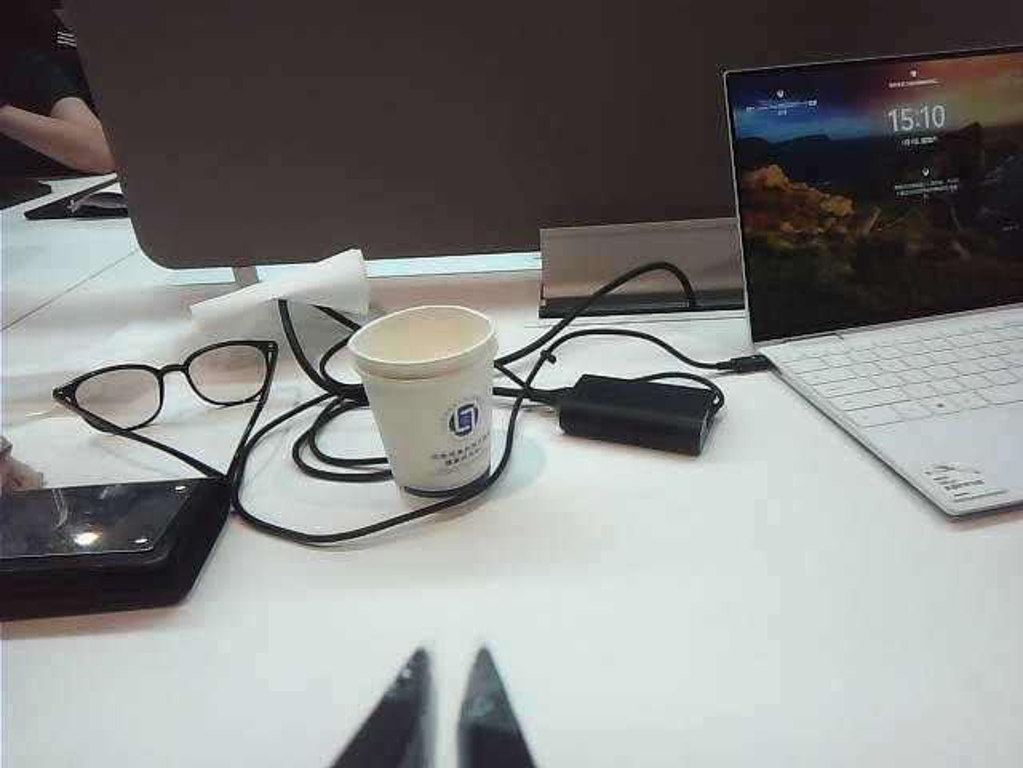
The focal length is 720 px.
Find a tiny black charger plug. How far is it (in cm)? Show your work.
Location: (648, 415)
Edges: (560, 398), (710, 423)
Size in the image = sqrt((710 - 560)**2 + (423 - 398)**2) = 152 px
Real size ~ 9.4 cm
Distance = focal length * real size / size in the image = 720 * 9.4 / 152 = 44.5 cm
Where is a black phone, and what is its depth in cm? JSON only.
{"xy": [119, 544], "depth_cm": 34.6}
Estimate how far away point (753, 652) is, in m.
0.298
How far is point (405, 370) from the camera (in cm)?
34.5
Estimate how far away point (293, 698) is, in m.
0.293
